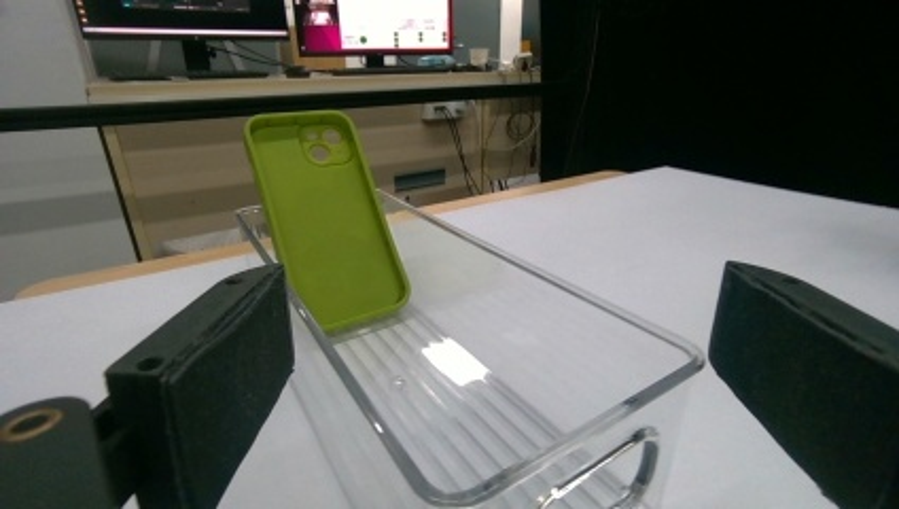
Input: Out of the lime-green plastic phone case and the tray located at (495, 397), which is closer in?
Output: the tray
Input: longest dimension the lime-green plastic phone case
Report lengths in metres.
Output: 0.152 m
Input: Is the lime-green plastic phone case's width under 0.04 m? Reply YES or NO.
Output: NO
